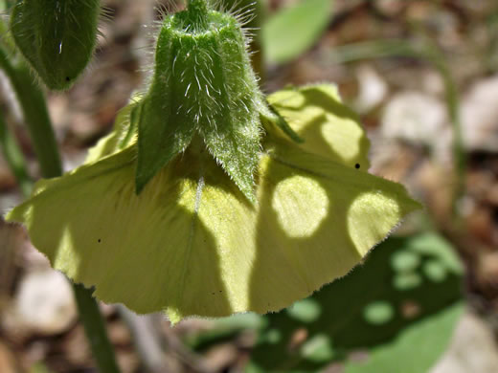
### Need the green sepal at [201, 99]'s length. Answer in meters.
0.01 m

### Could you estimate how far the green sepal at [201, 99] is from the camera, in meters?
0.04 m

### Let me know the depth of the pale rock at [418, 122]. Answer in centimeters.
9 cm

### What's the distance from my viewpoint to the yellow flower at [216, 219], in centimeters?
4 cm

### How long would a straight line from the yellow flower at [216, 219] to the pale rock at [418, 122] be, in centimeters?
5 cm

